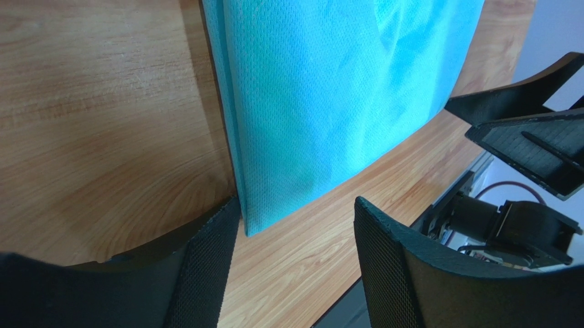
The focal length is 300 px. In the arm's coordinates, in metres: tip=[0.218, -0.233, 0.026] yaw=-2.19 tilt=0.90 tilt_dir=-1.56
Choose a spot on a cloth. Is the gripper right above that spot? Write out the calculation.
Cloth: at (337, 69)
Going straight down, the gripper lands at: (280, 197)
Gap right in the picture ≈ 0.032 m
Gap up in the picture ≈ 0.063 m
Picture right, in the arm's axes = (cos(yaw), sin(yaw)) = (cos(-2.19), sin(-2.19)) = (-0.580, -0.814)
Picture up, in the arm's axes = (-sin(yaw), cos(yaw)) = (0.814, -0.580)
Move = gap right * picture right + gap up * picture up = 0.032 * (-0.580, -0.814) + 0.063 * (0.814, -0.580) = (0.033, -0.063) m
New position = tip + move = (0.218, -0.233) + (0.033, -0.063) = (0.251, -0.296) m
Distance to move = sqrt(0.033^2 + (-0.063)^2) = 0.071 m
Lined up (within 0.02 m)? 0.071 >= 0.02, so no
